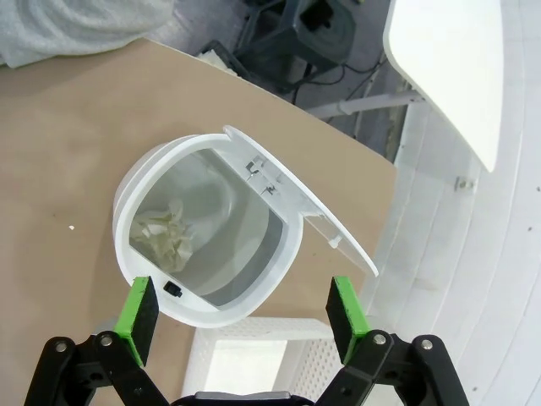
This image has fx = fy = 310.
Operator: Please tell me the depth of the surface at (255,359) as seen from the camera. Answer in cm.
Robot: It's roughly 41.5 cm from the lens.
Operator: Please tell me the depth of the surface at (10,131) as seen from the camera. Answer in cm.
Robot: It's roughly 22.0 cm from the lens.
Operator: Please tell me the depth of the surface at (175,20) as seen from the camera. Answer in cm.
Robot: It's roughly 106.4 cm from the lens.
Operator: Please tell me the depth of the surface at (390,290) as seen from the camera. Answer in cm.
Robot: It's roughly 156.6 cm from the lens.
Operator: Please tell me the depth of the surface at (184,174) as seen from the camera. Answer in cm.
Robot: It's roughly 32.1 cm from the lens.
